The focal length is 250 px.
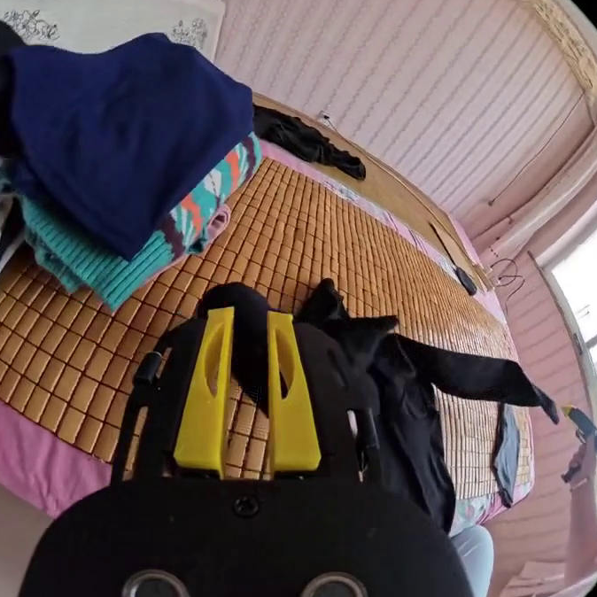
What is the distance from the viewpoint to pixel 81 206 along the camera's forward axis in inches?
5.81

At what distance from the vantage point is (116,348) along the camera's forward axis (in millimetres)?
241

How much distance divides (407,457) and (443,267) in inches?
33.94

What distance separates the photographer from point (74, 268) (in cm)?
17.4

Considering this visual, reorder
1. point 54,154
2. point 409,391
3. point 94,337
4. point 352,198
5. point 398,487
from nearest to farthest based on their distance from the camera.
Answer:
1. point 54,154
2. point 94,337
3. point 398,487
4. point 409,391
5. point 352,198

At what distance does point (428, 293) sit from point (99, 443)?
0.861 meters

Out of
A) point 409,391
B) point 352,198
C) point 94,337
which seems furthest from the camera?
point 352,198

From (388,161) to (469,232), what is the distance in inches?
41.19

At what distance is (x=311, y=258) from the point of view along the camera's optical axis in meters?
0.519

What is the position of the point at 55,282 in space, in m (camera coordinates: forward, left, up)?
(0.230, 0.323, 0.027)

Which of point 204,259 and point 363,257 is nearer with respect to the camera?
point 204,259

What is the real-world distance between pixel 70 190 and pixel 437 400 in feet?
2.321

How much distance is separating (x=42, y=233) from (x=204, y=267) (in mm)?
241

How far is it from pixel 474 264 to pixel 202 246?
66.85 inches

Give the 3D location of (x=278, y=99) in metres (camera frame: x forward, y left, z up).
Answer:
(1.344, 0.077, 1.305)

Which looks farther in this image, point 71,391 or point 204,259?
point 204,259

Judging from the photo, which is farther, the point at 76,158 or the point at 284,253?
the point at 284,253

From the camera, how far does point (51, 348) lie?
0.193 m

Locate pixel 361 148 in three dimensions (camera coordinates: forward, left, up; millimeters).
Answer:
(1523, -461, 1013)

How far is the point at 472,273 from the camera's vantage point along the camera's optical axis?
1.282 m

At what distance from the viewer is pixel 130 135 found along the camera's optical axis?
0.565 feet

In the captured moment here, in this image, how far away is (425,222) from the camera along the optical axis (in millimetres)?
1231

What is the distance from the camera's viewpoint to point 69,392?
184 millimetres
